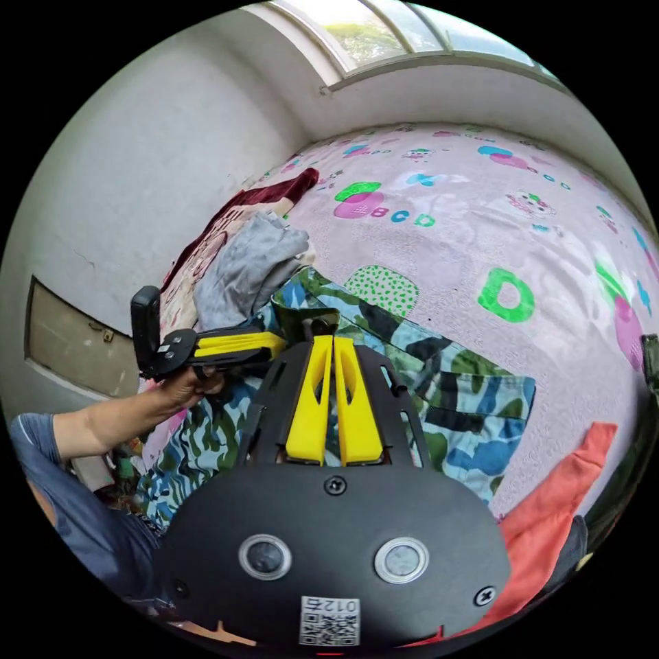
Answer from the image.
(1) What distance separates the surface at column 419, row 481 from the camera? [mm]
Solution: 44
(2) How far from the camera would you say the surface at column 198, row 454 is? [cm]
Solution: 39.6
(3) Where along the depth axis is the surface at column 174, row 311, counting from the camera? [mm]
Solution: 877
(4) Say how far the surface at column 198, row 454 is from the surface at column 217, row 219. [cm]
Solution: 187.9
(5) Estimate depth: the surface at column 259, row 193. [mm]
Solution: 1126
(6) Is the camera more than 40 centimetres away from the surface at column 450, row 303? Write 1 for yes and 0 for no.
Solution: 0
